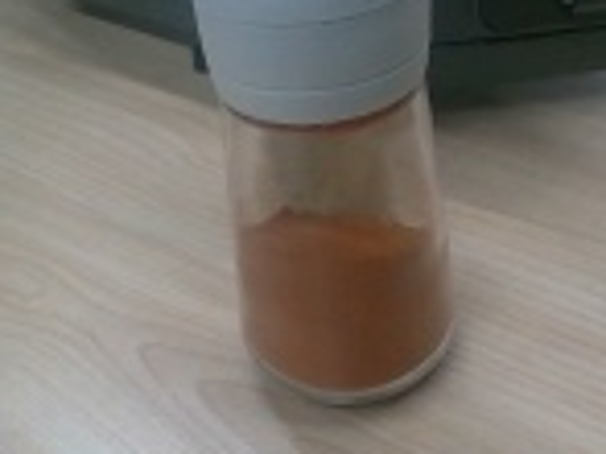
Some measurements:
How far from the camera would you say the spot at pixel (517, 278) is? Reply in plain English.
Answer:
33.8 centimeters from the camera.
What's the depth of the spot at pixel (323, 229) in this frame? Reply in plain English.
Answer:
Its depth is about 25.3 centimeters.
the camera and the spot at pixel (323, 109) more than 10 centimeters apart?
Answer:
yep
